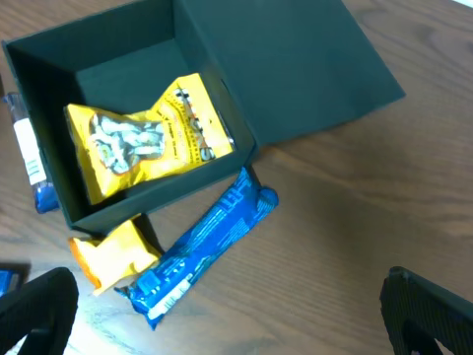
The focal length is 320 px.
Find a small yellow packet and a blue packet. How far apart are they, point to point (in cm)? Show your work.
Small yellow packet: at (116, 257), depth ≈ 30.5 cm
Blue packet: at (248, 201), depth ≈ 31.8 cm
Gap across the image ≈ 13.8 cm
Depth gap = 31.8 - 30.5 = 1.3 cm
Straight-line distance = sqrt(gap across the image^2 + depth gap^2) = sqrt(13.8^2 + 1.3^2) = 13.9 cm
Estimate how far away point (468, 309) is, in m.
0.067
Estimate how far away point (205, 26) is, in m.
0.412
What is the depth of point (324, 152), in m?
0.387
